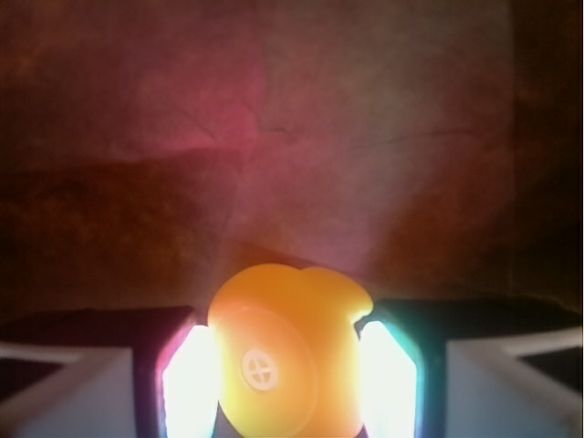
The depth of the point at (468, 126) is 8.1 cm.
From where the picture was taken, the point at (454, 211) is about 8.4 cm away.
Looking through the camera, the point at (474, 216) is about 8.3 cm away.
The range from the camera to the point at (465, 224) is 8.4 cm.
